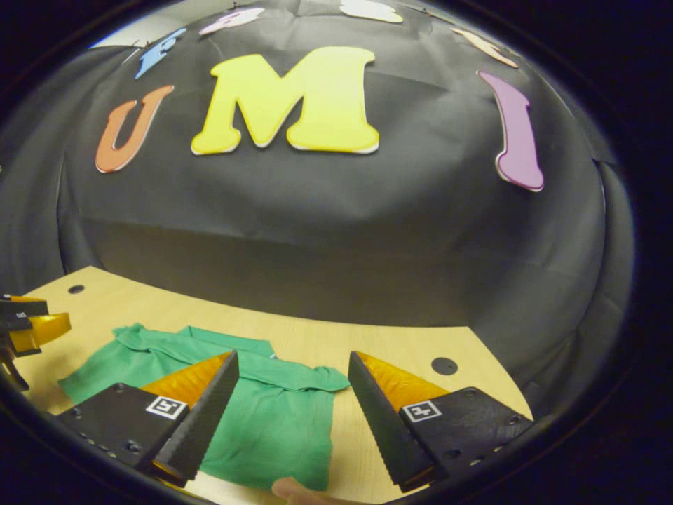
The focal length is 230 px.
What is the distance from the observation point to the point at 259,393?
0.22 metres

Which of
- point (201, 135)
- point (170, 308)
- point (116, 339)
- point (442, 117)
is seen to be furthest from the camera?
point (170, 308)

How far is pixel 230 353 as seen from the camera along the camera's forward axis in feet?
0.41

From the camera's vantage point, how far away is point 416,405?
67mm

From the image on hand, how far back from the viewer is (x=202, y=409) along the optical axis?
5.9 cm

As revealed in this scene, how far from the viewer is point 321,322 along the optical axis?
435 mm

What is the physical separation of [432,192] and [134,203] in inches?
23.84

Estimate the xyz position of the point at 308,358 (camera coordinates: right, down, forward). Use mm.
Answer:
(-38, 192, 319)

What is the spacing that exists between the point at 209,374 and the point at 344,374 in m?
0.25

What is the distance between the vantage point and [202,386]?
77 millimetres

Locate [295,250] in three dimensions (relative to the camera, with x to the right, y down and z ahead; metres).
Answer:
(-0.068, -0.005, 0.369)

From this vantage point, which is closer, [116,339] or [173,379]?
[173,379]

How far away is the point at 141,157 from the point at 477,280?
2.611 ft

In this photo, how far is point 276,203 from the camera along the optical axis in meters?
0.34

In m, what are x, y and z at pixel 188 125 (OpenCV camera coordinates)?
(-0.290, -0.311, 0.316)

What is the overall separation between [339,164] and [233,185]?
18.4 cm

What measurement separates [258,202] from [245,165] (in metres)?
0.08

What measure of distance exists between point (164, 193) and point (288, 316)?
392 mm

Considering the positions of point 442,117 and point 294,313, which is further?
point 294,313

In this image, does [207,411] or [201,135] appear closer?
[207,411]

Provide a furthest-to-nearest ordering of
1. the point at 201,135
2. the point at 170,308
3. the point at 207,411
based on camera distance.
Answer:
the point at 170,308
the point at 201,135
the point at 207,411

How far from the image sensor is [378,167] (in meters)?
0.33

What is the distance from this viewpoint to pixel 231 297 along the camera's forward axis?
16.44 inches
